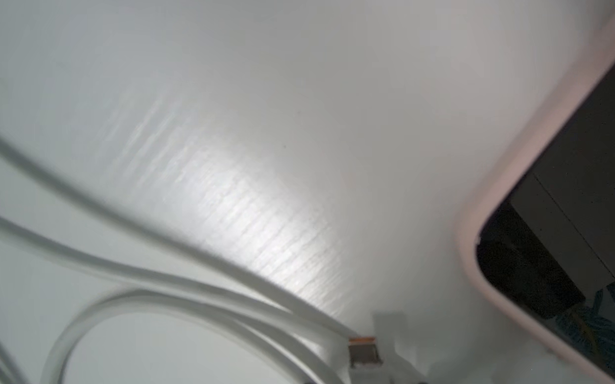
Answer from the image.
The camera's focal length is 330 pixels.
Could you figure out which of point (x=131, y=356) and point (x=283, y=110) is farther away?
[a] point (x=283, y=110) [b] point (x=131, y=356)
[b] point (x=131, y=356)
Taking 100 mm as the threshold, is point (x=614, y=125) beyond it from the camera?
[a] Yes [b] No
[b] No
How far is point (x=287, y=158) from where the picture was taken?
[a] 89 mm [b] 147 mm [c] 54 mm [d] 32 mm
[a] 89 mm
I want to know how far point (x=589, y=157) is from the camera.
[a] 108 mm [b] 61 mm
[b] 61 mm
